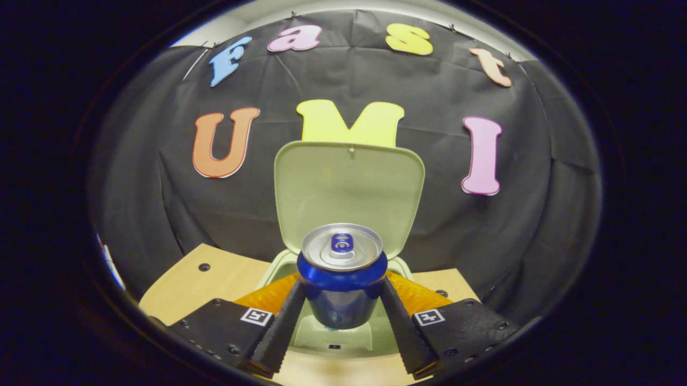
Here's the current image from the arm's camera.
Question: Distance between the pop can at (342, 281) and the raised lid at (348, 193) please
Answer in a sentence.
Answer: They're about 13.2 cm apart.

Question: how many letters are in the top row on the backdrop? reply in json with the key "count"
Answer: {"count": 4}

Question: Depth of point (443, 197) from the viewer? Tell me briefly.
Answer: Roughly 49.0 cm.

Question: What is the depth value of point (358, 305)? Answer in a sentence.
Answer: I'd say 10.2 cm.

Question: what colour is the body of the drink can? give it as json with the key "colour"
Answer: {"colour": "blue"}

Question: From this vantage point, how far off is the raised lid at (348, 193)? Answer in a sentence.
Answer: It's roughly 20.8 cm from the lens.

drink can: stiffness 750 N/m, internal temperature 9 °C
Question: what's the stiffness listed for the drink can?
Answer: the drink can's stiffness is listed as 750 N/m.

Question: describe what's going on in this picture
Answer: a gripper with two black fingers is holding a blue drink can in front of a pale green bin with its lid open. behind it, colourful letters spelling "fast umi" are stuck on a black cloth backdrop. the view is a round fisheye image with dark edges.

